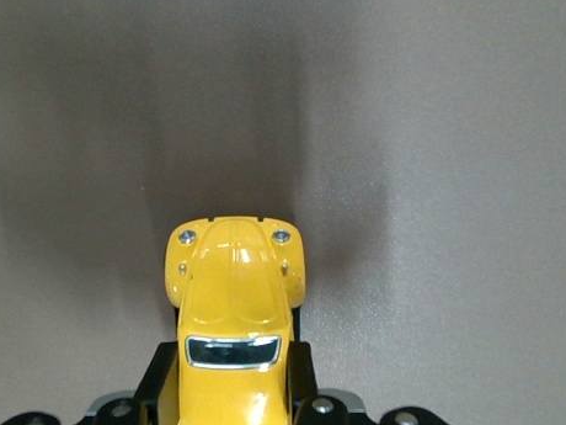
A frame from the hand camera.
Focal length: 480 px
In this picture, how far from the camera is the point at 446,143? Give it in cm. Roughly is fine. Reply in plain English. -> The z-distance from the camera to the point at 446,143 is 16 cm.
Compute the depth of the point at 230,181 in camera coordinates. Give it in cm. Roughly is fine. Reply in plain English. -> The distance between the lens and the point at 230,181 is 17 cm.
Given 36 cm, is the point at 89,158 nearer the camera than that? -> yes
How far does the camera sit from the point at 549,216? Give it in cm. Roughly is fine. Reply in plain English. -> The camera is separated from the point at 549,216 by 17 cm.
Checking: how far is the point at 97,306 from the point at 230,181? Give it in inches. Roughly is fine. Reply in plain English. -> The real-world distance between the point at 97,306 and the point at 230,181 is approximately 3 in.
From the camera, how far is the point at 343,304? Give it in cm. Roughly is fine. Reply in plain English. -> The camera is separated from the point at 343,304 by 18 cm.
